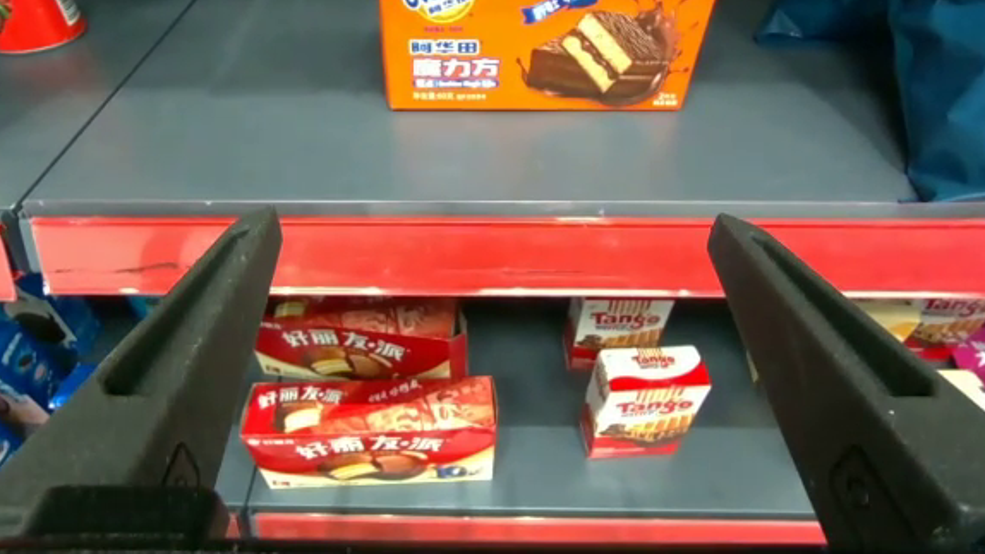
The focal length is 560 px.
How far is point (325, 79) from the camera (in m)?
0.381
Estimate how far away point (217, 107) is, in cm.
35.7
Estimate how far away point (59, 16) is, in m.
0.423
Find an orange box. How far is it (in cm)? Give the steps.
Location: (536, 24)
Edges: (381, 23), (706, 23)
Apparent size = 706 − 381 = 325 px
True size ≈ 17.4 cm
Depth = focal length × true size ÷ apparent size = 560 × 17.4 ÷ 325 = 30.0 cm
